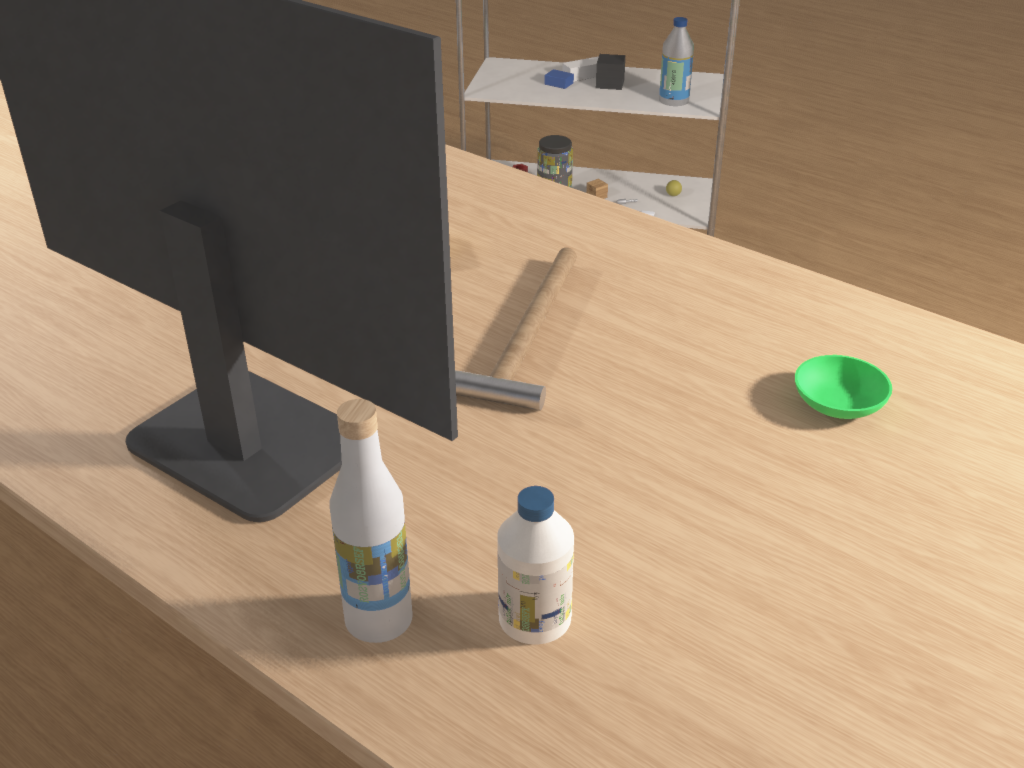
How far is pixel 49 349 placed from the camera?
137.2 centimetres

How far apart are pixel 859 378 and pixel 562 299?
375 millimetres

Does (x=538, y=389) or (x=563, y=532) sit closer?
(x=563, y=532)

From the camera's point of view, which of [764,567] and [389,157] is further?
[764,567]

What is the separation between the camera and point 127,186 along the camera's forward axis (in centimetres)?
111.9

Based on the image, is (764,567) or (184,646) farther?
(184,646)

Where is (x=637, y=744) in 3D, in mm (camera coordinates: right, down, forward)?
(100, 286, 921)

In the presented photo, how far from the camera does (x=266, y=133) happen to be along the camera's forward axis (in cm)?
95.2

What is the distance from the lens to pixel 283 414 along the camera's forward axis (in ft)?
4.108

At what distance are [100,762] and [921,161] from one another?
295.3 cm

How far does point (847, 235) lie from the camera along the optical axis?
3283mm

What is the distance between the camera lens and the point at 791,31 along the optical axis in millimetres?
4615

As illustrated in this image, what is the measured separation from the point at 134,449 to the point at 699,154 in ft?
9.227

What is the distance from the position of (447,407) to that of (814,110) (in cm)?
333.8

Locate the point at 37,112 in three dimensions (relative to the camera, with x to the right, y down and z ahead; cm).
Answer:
(-47.1, -26.9, 115.3)

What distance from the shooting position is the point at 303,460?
119.0 centimetres

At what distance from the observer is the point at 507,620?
39.47 inches
